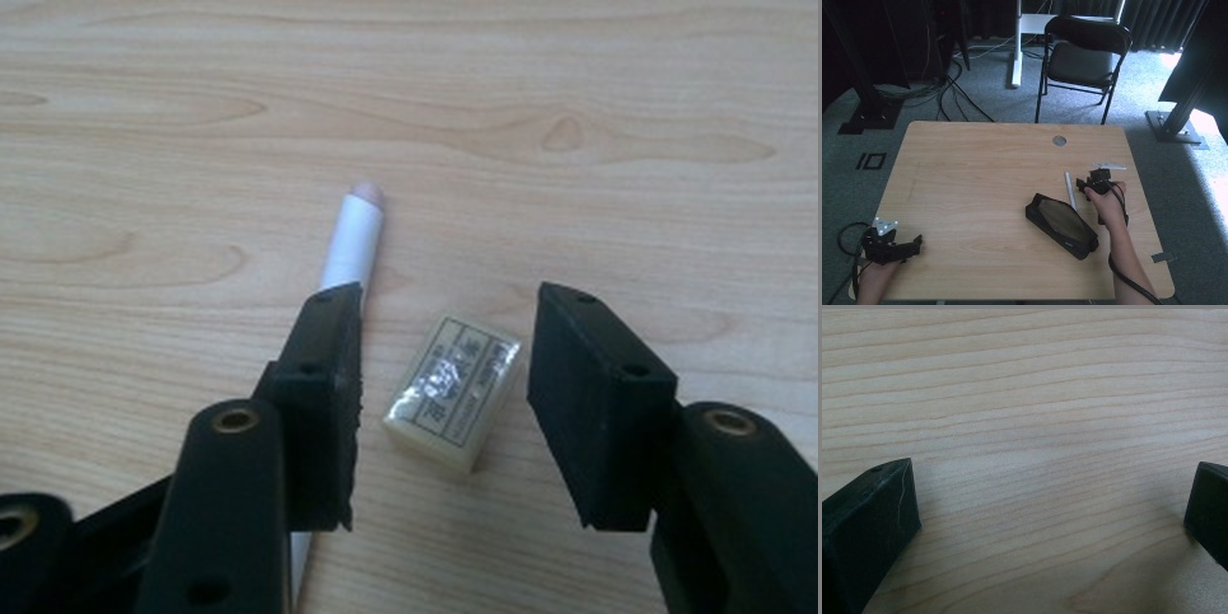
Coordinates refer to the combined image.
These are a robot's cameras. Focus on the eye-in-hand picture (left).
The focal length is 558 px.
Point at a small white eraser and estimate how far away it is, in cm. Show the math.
Position in the image: (453, 393)
Edges: (423, 451), (486, 327)
Span in the image = √((486 − 423)² + (451 − 327)²) = 139 px
Actual span ≈ 3.2 cm
Distance = focal length × actual span ÷ span in the image = 558 × 3.2 ÷ 139 = 12.8 cm
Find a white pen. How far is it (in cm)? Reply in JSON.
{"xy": [351, 251], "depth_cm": 15.1}
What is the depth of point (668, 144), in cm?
16.5
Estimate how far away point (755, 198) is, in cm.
15.2
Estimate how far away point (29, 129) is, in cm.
21.7
